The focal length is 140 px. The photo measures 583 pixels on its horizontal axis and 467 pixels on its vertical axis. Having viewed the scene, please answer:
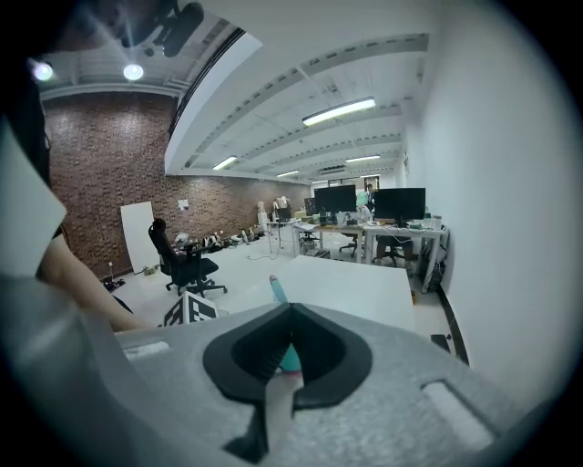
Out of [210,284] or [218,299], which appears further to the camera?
[210,284]

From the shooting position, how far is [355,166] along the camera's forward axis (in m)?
4.604

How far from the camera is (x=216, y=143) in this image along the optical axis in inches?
109.23

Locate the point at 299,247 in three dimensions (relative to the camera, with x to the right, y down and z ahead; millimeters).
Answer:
(93, 202, 2097)

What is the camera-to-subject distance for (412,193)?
1.221m

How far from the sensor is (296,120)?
2.414 meters

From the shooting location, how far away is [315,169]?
16.149 feet

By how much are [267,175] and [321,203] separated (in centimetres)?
452.9

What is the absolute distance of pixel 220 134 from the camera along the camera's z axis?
218.8cm

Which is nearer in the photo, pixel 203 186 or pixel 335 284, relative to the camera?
pixel 335 284

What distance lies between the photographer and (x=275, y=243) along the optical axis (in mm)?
3863

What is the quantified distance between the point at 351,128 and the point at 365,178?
7.998 feet

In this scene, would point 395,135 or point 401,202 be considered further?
point 395,135

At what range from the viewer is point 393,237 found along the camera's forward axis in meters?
1.825

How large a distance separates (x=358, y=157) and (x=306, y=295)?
5067 millimetres

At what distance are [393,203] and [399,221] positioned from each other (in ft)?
0.692

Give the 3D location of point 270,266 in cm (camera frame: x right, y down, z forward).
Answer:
(-41.8, 58.4, 242.7)
